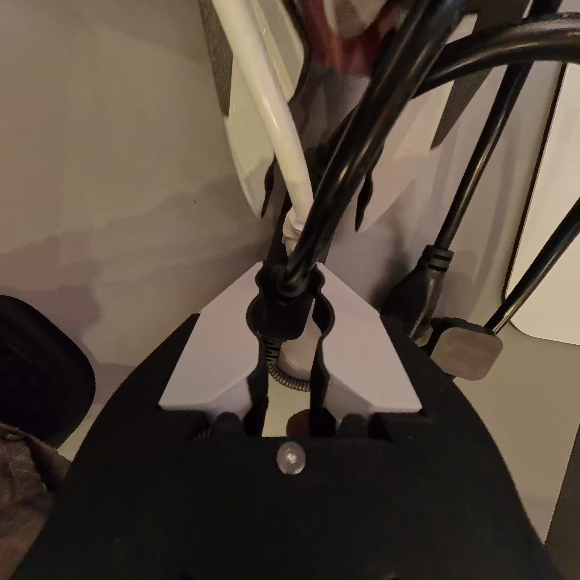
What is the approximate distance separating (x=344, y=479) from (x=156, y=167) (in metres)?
0.22

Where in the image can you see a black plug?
(276, 310)

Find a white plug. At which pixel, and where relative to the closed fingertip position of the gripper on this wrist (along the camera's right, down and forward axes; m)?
[290, 230], offset (0.000, -0.013, -0.040)

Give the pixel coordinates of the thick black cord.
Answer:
(345,157)

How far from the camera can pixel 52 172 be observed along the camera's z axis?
7.24 inches

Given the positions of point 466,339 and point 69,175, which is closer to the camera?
point 466,339

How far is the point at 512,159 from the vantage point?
17.6 cm

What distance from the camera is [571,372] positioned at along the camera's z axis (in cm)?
18.9

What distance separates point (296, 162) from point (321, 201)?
0.02 m

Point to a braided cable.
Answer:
(288, 381)

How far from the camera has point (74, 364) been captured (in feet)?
0.62

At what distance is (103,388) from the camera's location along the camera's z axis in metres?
0.20

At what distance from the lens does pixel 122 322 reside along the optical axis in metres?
0.19

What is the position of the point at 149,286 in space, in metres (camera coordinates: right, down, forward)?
(-0.110, -0.002, 0.191)

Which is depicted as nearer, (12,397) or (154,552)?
(154,552)

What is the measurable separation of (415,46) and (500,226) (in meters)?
0.19

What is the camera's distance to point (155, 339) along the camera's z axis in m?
0.19

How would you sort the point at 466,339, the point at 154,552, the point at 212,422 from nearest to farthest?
1. the point at 154,552
2. the point at 212,422
3. the point at 466,339

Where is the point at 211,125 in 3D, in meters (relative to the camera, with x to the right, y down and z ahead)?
(-0.058, -0.121, 0.179)

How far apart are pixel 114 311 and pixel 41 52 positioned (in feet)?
0.64

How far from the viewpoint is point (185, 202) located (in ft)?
0.60
